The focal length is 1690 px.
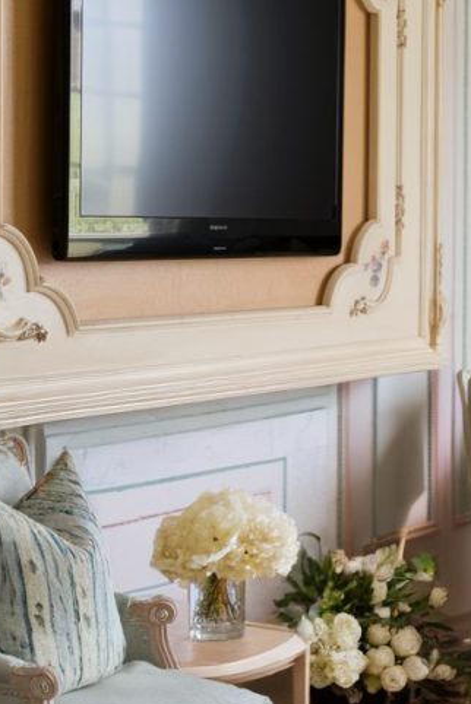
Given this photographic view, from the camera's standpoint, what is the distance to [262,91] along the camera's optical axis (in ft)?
13.5

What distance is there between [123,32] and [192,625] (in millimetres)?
1283

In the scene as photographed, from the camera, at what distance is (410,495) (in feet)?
16.2

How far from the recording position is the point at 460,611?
5224 mm

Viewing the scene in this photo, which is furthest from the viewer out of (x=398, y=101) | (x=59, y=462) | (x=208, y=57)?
(x=398, y=101)

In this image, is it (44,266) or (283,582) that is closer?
(44,266)

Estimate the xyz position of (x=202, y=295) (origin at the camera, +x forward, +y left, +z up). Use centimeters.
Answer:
(401, 8, 13)

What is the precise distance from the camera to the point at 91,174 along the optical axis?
3.59 metres

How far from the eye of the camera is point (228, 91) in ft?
13.2

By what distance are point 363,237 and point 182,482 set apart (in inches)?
36.1

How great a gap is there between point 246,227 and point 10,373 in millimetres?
865

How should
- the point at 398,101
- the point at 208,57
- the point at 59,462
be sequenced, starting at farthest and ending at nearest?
the point at 398,101 → the point at 208,57 → the point at 59,462

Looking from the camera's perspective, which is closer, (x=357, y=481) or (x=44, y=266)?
(x=44, y=266)

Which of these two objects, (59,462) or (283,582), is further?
(283,582)

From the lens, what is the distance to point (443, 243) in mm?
5035

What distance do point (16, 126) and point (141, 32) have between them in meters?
0.43

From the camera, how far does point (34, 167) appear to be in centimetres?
352

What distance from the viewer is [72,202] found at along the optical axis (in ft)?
11.6

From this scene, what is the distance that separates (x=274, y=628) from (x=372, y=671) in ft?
2.47

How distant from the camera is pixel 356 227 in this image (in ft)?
14.9

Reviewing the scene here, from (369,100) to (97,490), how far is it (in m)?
1.43

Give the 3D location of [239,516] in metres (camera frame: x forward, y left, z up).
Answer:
(3.38, -0.01, -0.33)

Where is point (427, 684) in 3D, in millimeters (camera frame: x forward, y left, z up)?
(4416, -498, -860)
